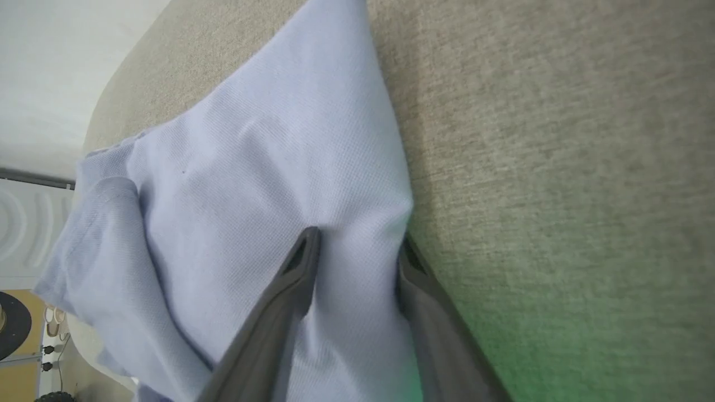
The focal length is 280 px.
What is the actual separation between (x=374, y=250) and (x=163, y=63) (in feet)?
0.883

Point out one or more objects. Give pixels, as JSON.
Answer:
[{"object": "garment", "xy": [251, 167]}]

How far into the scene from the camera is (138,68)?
284mm

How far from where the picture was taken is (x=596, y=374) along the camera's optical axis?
7.1cm

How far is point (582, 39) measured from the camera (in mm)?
76

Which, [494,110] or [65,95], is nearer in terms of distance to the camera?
[494,110]

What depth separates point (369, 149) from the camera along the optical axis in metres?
0.093

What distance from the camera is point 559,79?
0.078 metres

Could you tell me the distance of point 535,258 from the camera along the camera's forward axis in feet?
0.262

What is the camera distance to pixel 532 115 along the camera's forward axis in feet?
0.267

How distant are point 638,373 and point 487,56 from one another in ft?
0.328

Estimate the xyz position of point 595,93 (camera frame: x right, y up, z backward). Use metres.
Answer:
(0.066, 0.029, -0.074)

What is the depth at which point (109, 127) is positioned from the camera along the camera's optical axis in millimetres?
310

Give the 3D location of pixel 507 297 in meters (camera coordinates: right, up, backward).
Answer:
(0.046, -0.030, -0.083)

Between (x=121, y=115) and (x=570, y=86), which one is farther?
(x=121, y=115)

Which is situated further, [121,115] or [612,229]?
[121,115]
